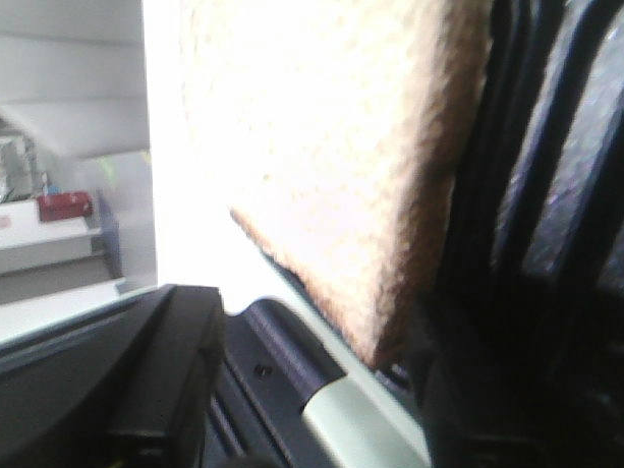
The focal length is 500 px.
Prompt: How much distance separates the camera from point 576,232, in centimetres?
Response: 9.7 centimetres

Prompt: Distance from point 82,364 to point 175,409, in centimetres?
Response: 1.7 centimetres

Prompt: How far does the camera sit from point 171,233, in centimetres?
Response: 53.2 centimetres

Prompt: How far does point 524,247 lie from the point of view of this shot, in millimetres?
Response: 107 millimetres

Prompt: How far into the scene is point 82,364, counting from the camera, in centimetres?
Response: 8.1 centimetres

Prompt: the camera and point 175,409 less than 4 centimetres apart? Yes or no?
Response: No

